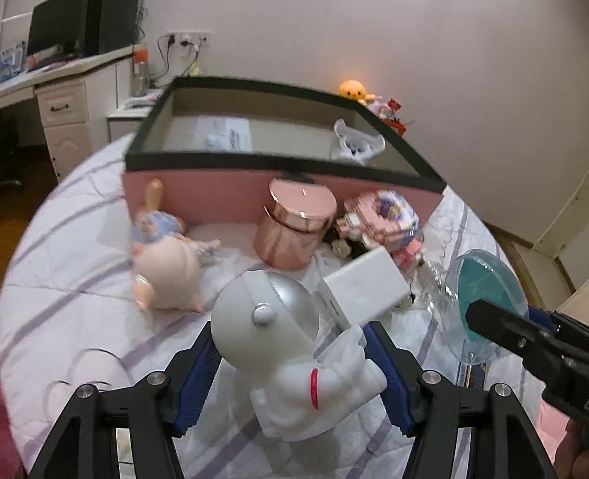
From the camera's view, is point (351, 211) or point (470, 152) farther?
point (470, 152)

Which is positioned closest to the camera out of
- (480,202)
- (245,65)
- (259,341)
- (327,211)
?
(259,341)

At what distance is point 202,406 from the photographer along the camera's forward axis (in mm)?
76

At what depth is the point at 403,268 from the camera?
20.6cm

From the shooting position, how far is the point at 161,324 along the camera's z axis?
12.8 cm

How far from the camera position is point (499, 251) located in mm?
294

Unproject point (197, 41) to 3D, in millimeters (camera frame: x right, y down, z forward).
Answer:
(-475, -1007, 986)

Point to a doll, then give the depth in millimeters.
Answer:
(165, 263), 123 millimeters

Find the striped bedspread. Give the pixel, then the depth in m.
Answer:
(84,301), 0.119 m

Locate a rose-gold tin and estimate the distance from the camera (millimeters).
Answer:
[297,229], 159 millimeters

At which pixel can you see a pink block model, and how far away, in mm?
(383,224), 181 mm

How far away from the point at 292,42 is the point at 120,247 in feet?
4.379

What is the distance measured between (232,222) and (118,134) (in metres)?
1.164

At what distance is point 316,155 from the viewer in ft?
1.012

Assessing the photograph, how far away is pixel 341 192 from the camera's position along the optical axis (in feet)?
0.664

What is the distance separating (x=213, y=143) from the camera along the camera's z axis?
209 millimetres

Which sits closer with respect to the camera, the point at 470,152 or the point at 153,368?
the point at 153,368

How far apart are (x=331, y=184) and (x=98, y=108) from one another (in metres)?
1.162

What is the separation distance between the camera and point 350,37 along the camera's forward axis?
101.9 centimetres

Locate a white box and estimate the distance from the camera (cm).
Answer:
(361, 288), 15.6 cm

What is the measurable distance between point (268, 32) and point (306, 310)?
139.3 centimetres

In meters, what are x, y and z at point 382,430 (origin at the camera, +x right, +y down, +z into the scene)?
(0.050, 0.106, 0.113)
